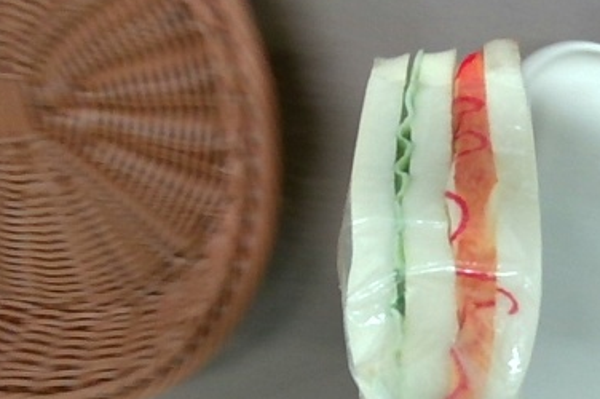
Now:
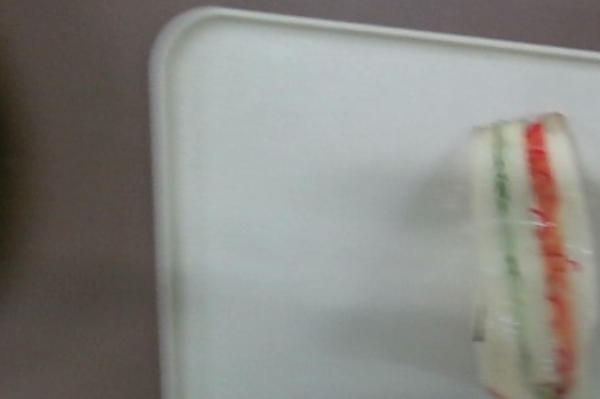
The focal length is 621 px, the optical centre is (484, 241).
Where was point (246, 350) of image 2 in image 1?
[525, 397]
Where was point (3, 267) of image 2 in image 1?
[289, 285]
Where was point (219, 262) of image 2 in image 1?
hidden
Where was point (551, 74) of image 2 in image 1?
out of view
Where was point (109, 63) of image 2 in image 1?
hidden
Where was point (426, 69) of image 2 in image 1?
out of view
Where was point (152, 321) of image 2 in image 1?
hidden
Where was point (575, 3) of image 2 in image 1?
out of view
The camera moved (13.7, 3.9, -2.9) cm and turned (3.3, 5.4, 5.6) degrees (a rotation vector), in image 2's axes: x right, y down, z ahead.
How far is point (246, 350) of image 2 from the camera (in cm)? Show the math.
Same point in image 1: (525, 397)
Lens distortion: small
Corrected for the turn = (525, 397) rotated by (-3.3, -5.4, -5.6) degrees = (484, 433)
Parallax in x = 484 − 246 = 238 px
Pixels from centre = 484 − 484 = 0 px
Depth = (focal length × move right − pixels from centre × move ahead) ÷ parallax = (621 × 13.7 − 0 × (-2.9)) ÷ 238 = (8507.7 − 0) ÷ 238 = 8507.7 ÷ 238 = 35.7 cm
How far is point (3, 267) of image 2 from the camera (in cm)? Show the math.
Same point in image 1: (289, 285)
Lens distortion: small
Corrected for the turn = (289, 285) rotated by (-3.3, -5.4, -5.6) degrees = (228, 346)
Parallax in x = 228 − 3 = 225 px
Pixels from centre = 228 − 484 = -256 px
Depth = (focal length × move right − pixels from centre × move ahead) ÷ parallax = (621 × 13.7 − (-256) × (-2.9)) ÷ 225 = (8507.7 − 742.4) ÷ 225 = 7765.3 ÷ 225 = 34.5 cm
